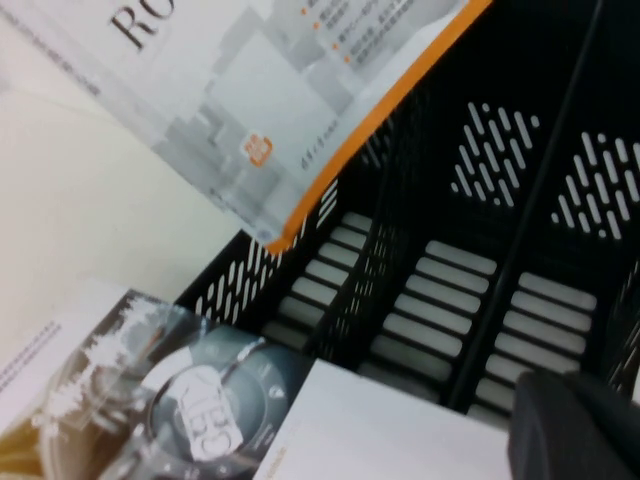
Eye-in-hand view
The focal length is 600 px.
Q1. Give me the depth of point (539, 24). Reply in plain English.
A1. In this image, the depth of point (539, 24) is roughly 38.8 centimetres.

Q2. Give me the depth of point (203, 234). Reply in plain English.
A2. In this image, the depth of point (203, 234) is roughly 53.0 centimetres.

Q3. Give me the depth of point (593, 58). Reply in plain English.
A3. In this image, the depth of point (593, 58) is roughly 38.6 centimetres.

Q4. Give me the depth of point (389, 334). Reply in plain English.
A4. In this image, the depth of point (389, 334) is roughly 47.2 centimetres.

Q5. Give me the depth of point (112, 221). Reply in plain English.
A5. In this image, the depth of point (112, 221) is roughly 53.8 centimetres.

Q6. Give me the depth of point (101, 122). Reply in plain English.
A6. In this image, the depth of point (101, 122) is roughly 63.5 centimetres.

